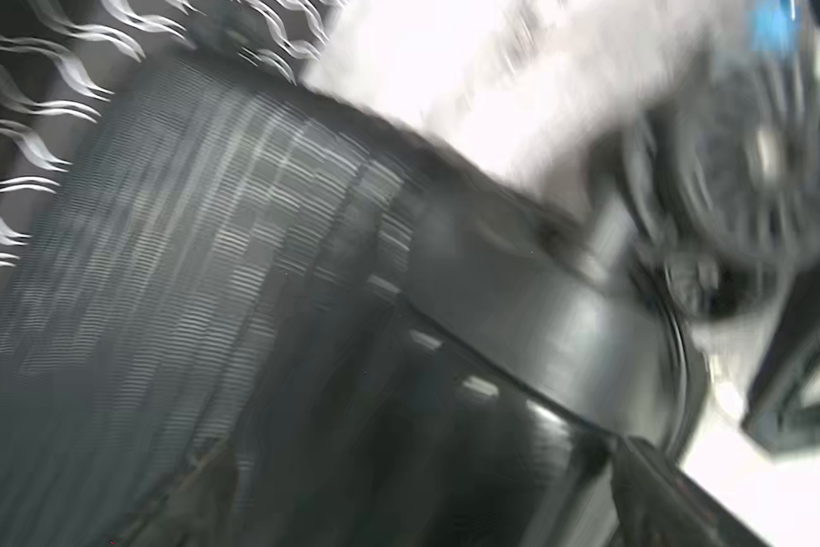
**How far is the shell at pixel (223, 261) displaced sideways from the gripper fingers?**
9.8 centimeters to the left to line up with the shell at pixel (223, 261).

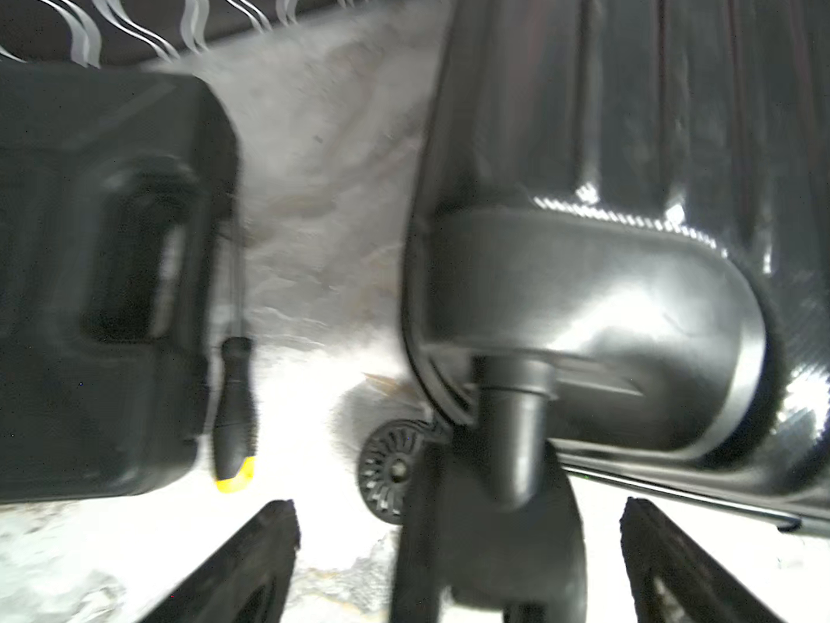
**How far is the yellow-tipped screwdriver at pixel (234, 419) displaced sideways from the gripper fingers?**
14.1 centimeters to the left to line up with the yellow-tipped screwdriver at pixel (234, 419).

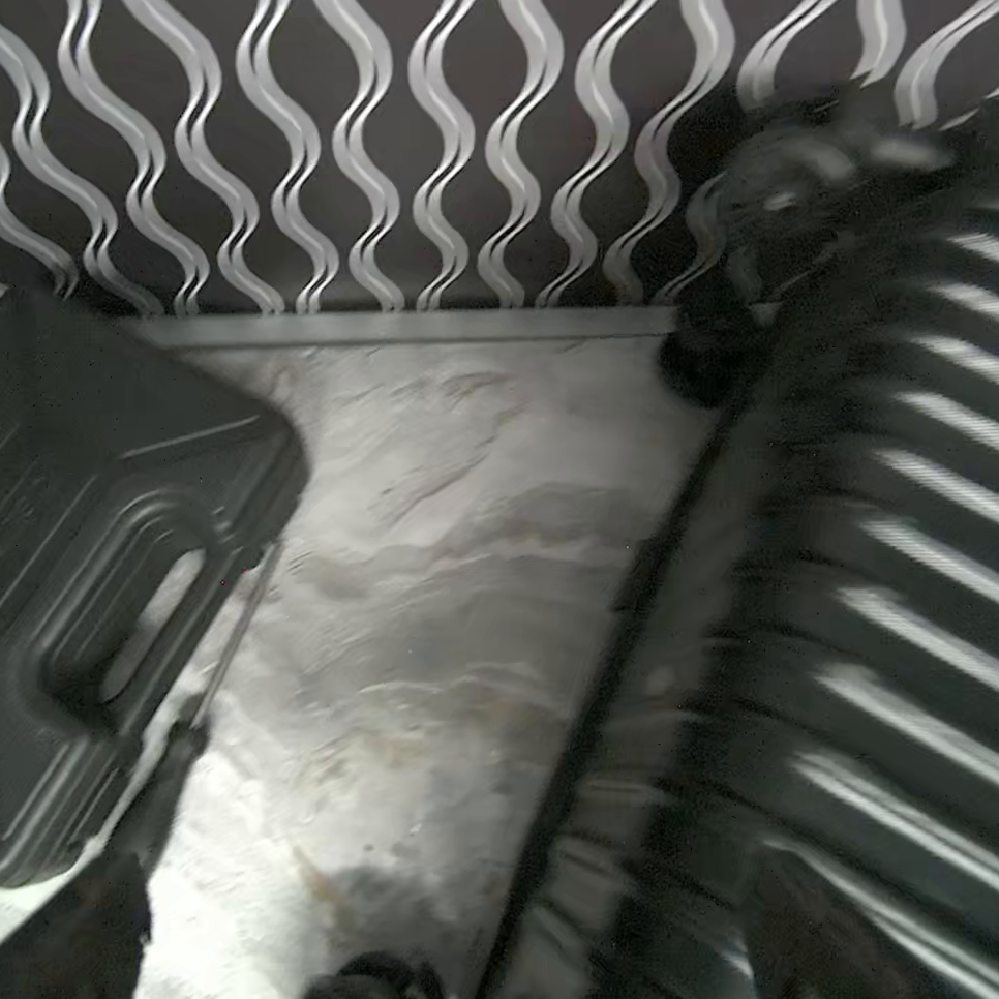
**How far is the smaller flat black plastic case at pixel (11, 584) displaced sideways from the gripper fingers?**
20.2 centimeters to the left to line up with the smaller flat black plastic case at pixel (11, 584).

